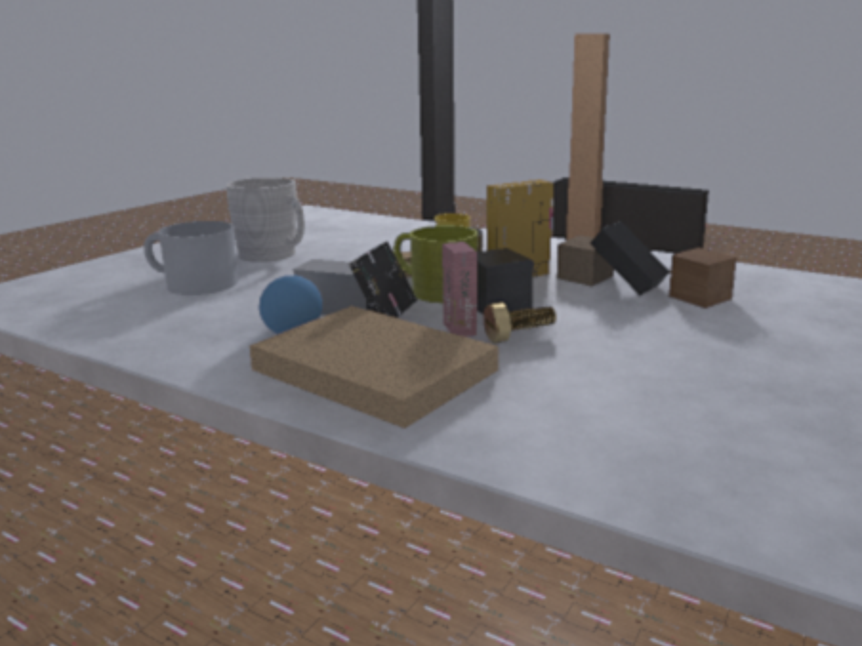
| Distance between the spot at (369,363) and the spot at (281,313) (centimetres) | 13 centimetres |
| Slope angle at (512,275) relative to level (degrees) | 90 degrees |
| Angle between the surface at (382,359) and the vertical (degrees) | 90 degrees |
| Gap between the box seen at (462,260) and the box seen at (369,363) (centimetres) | 4 centimetres |
